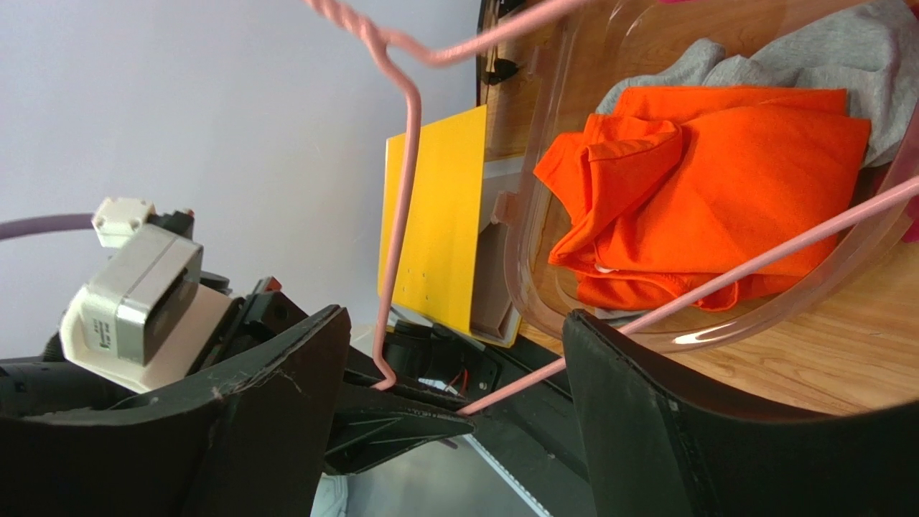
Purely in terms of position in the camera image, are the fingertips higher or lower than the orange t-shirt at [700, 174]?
The fingertips are lower in the camera image.
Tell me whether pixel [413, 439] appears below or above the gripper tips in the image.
Pixel [413, 439] appears below the gripper tips in the image.
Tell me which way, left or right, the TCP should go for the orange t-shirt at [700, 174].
My answer: right.
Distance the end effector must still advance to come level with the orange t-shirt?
18.1 centimeters or so.
